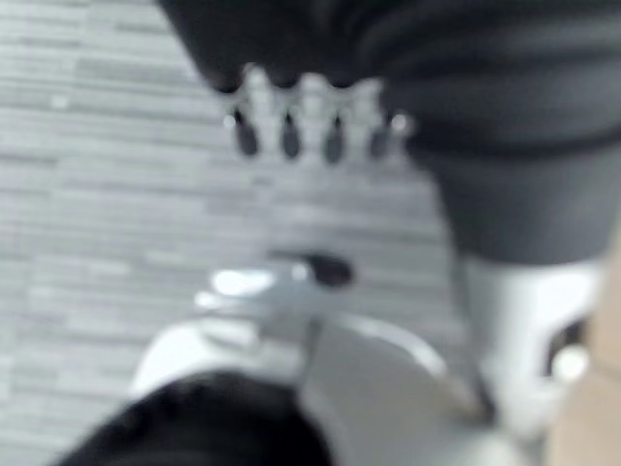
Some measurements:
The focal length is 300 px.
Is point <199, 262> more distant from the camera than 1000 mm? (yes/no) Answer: no
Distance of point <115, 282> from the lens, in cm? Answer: 53.9 cm
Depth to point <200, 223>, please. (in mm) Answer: 547 mm
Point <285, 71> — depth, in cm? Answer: 9.0 cm
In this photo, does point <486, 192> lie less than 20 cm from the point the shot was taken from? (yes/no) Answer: yes
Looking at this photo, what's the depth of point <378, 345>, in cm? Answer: 18.4 cm
